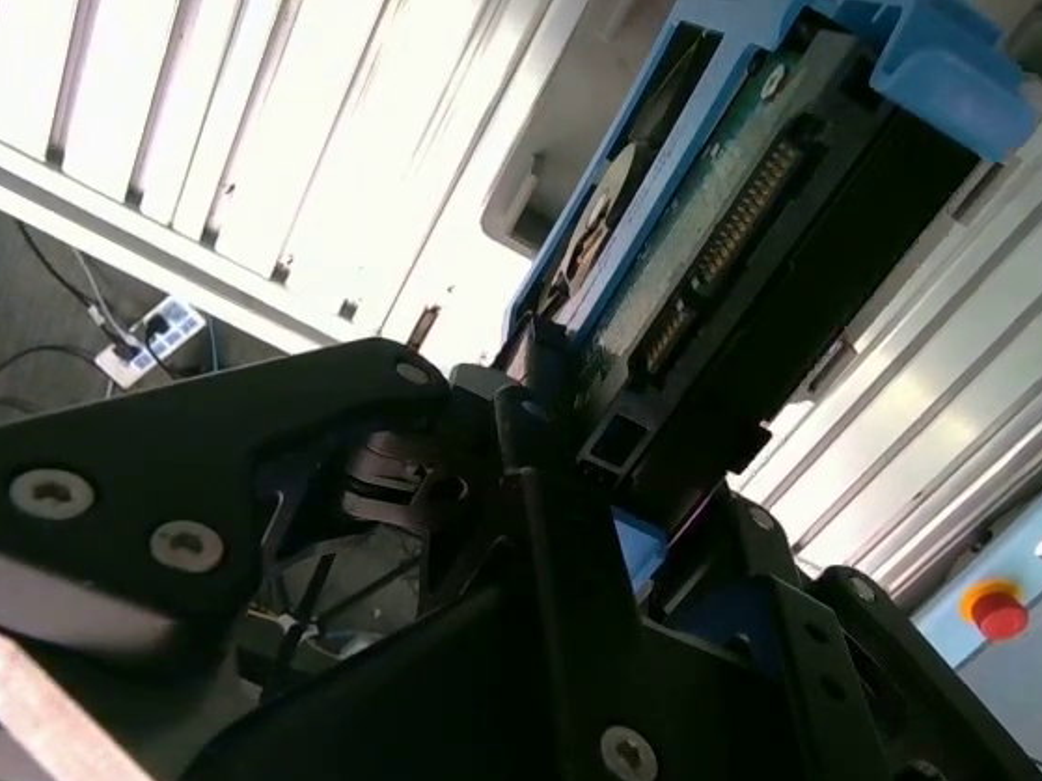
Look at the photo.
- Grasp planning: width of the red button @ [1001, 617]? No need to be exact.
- Around 3 centimetres.
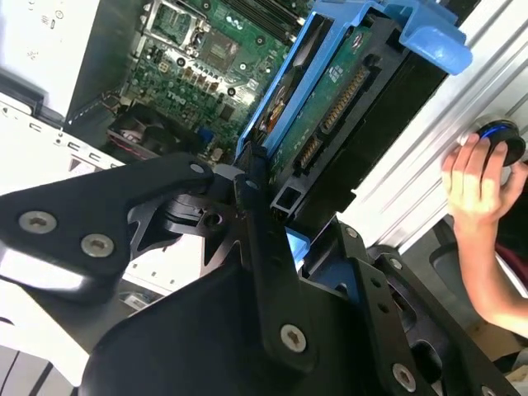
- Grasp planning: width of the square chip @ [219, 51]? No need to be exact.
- Around 4 centimetres.
